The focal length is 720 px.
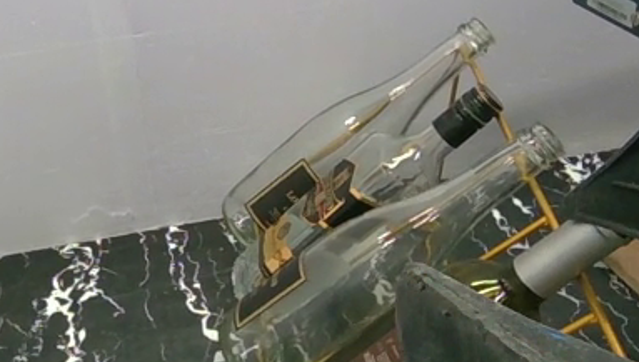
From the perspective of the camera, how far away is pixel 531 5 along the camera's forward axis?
80.2 centimetres

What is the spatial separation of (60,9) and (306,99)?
0.884 ft

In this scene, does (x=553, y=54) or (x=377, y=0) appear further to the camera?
(x=553, y=54)

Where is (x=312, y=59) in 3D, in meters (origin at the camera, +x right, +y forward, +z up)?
(-0.010, 0.751, 0.124)

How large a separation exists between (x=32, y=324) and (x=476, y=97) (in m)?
0.456

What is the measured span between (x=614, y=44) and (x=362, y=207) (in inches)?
16.77

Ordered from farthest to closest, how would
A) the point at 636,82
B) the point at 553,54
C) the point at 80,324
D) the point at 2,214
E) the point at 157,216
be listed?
1. the point at 636,82
2. the point at 553,54
3. the point at 157,216
4. the point at 2,214
5. the point at 80,324

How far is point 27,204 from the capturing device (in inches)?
28.82

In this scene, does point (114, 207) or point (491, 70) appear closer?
point (114, 207)

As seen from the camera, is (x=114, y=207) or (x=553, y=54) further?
(x=553, y=54)

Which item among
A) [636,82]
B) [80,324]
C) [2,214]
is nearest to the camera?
[80,324]

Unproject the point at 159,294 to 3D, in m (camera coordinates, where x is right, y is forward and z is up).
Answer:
(-0.162, 0.711, -0.114)

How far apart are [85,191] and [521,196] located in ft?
1.586

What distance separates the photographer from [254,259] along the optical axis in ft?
2.188

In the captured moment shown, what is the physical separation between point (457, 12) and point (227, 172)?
29.0 centimetres

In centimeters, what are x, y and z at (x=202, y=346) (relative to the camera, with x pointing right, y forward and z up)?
(-10.9, 65.9, -15.3)

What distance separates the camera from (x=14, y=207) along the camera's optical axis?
0.730 metres

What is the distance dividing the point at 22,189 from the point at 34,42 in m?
0.166

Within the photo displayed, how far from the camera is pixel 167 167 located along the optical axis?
0.763 meters

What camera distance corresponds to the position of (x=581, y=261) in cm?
43.4

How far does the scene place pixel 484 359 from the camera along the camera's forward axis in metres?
0.114

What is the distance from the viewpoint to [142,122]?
28.56 inches

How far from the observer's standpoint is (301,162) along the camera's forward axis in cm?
68.4
